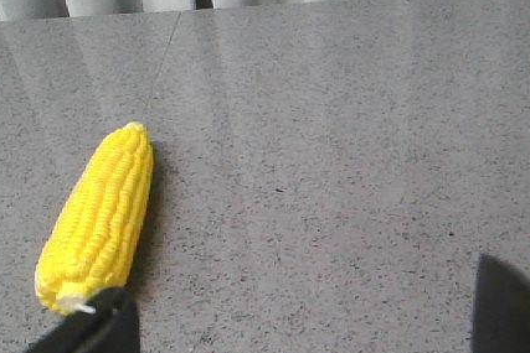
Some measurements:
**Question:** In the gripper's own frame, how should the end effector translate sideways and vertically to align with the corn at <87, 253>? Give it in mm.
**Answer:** Left by 120 mm, then down by 96 mm.

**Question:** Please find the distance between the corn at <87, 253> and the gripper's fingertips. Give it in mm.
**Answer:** Roughly 252 mm.

